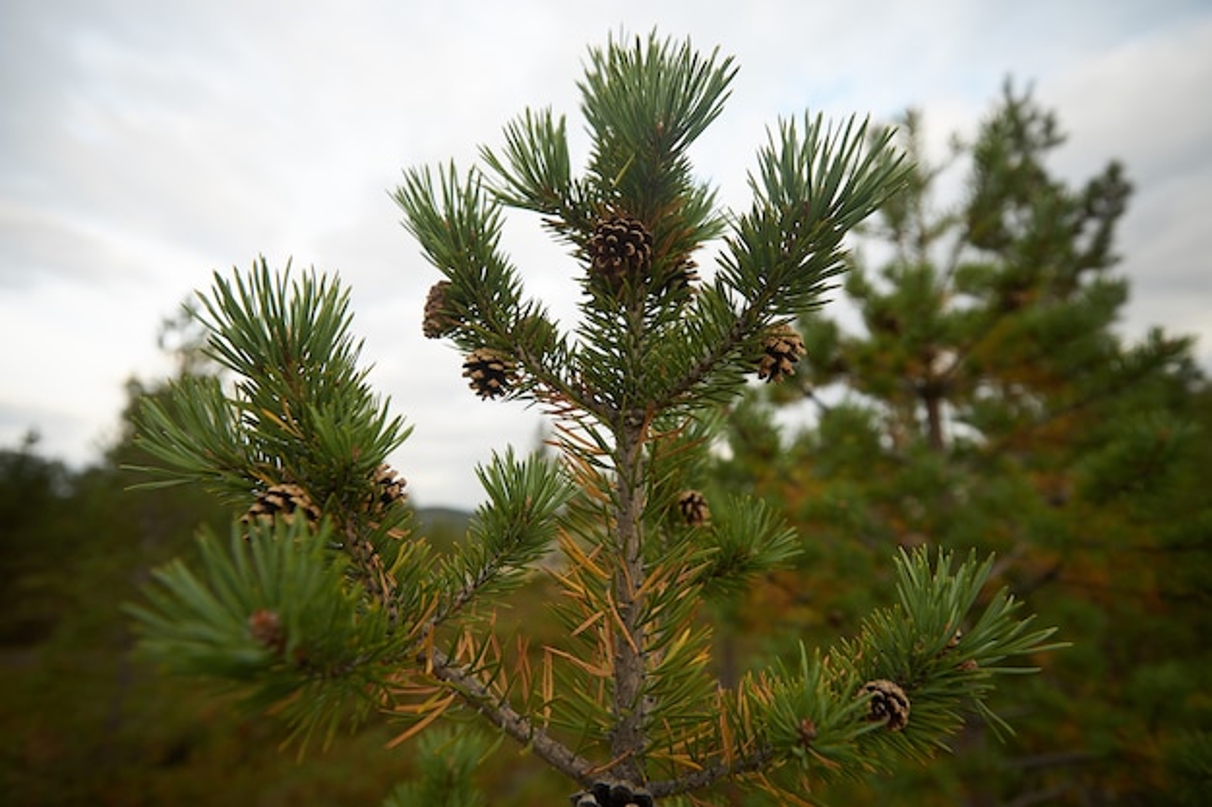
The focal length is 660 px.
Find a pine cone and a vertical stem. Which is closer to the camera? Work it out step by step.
Pine cone: at (281, 506), depth ≈ 31.4 cm
Vertical stem: at (630, 562), depth ≈ 42.2 cm
Depths: 31.4 < 42.2
Closer: pine cone
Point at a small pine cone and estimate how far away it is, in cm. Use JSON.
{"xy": [620, 250], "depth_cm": 40.6}
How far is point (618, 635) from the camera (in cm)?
41.3
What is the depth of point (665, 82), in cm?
40.9
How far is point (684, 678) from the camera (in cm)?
41.4
